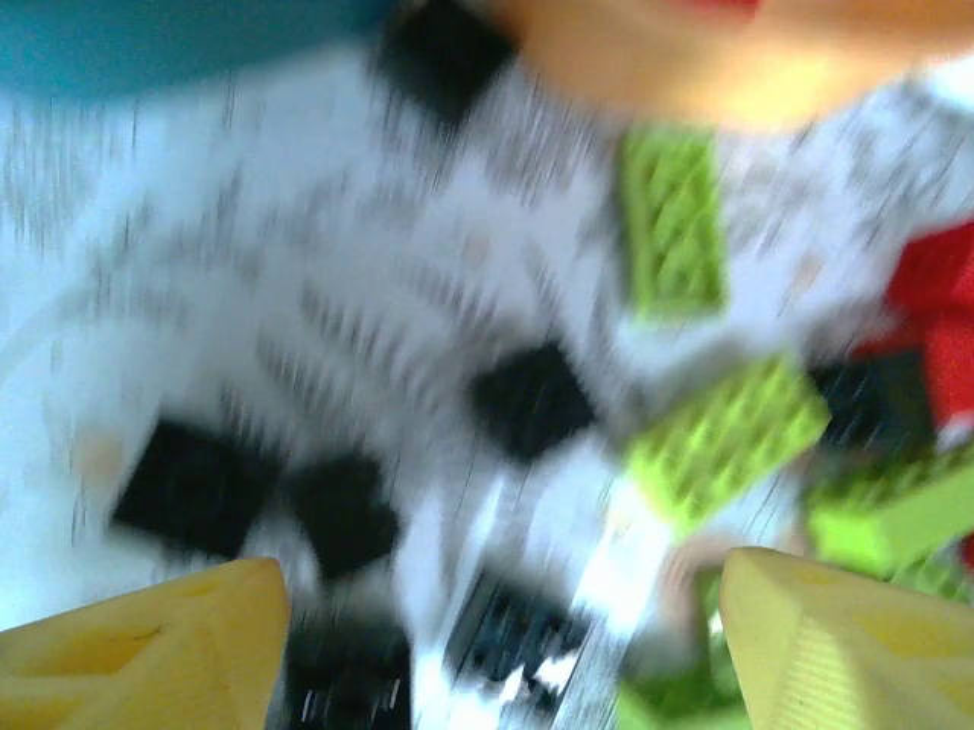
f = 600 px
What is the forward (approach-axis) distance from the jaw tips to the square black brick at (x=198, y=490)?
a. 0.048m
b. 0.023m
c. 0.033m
a. 0.048m
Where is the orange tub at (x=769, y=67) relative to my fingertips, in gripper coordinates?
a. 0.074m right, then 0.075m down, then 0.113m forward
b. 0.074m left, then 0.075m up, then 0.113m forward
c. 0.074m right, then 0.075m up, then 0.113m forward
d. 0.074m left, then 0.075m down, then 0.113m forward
c. 0.074m right, then 0.075m up, then 0.113m forward
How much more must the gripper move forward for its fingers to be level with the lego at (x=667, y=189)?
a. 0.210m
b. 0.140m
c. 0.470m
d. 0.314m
b. 0.140m
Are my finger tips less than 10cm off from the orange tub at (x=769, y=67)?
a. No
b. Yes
a. No
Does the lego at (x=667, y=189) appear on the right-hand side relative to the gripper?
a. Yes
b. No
a. Yes
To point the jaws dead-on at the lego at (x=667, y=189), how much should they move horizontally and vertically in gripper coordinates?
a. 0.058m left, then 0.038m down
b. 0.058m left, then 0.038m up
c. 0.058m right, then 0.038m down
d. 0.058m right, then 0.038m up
d. 0.058m right, then 0.038m up
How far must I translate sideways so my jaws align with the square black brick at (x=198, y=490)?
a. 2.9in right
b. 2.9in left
b. 2.9in left
